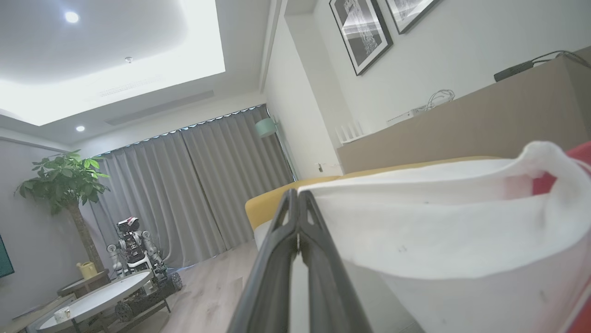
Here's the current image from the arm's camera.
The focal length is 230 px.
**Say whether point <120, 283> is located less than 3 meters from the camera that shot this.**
yes

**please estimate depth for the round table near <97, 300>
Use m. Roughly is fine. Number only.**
1.6

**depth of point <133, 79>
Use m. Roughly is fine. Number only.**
2.5

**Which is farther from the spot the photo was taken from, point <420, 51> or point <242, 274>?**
point <242, 274>

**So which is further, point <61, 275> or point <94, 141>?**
point <94, 141>

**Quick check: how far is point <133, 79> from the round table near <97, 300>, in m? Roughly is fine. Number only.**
2.3

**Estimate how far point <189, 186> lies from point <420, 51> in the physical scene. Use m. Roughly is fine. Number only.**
3.4

